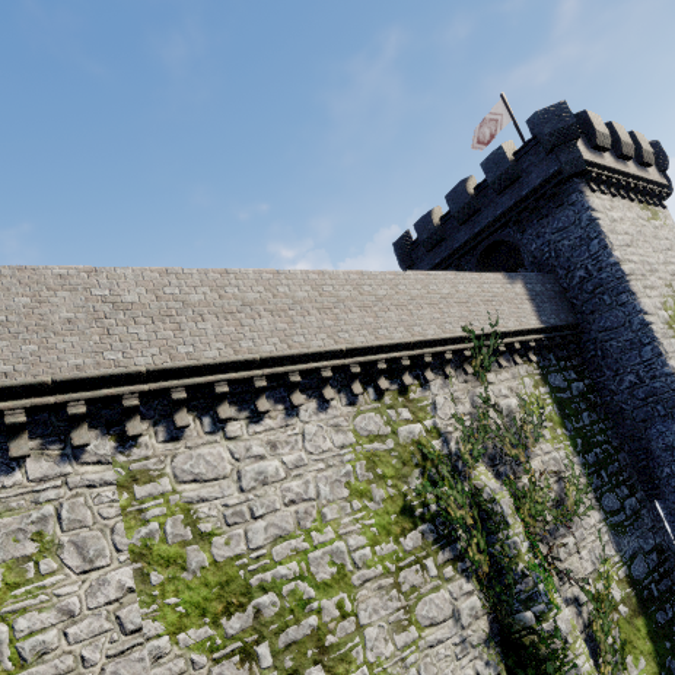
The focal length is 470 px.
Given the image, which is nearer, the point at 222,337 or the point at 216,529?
the point at 216,529

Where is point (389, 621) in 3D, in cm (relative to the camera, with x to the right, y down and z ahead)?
(127, 691, 1093)

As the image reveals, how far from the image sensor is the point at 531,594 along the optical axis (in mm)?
12680

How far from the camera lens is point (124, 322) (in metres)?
10.1

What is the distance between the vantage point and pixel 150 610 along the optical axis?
8.53 m

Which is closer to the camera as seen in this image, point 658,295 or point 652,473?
point 652,473

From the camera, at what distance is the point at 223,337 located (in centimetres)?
1124

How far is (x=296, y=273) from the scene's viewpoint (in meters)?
13.3

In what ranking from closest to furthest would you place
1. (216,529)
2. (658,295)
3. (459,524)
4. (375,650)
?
(216,529) → (375,650) → (459,524) → (658,295)

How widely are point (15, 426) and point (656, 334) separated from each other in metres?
21.5

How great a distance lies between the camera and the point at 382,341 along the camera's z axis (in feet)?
46.0

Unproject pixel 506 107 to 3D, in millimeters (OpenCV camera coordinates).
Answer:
(8846, -11984, 25249)

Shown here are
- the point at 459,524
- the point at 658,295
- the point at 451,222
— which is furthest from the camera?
the point at 451,222

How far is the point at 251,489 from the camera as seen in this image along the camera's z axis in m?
10.5

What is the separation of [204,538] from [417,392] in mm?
7735

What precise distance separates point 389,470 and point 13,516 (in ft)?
28.3

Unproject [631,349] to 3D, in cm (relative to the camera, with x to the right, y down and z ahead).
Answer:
(1215, 53, 1933)

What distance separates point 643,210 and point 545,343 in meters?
10.8

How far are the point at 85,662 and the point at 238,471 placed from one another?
4.32 m

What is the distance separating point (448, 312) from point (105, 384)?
11107mm

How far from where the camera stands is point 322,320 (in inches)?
517

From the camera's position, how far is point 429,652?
1113 centimetres

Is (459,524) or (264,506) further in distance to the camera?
(459,524)
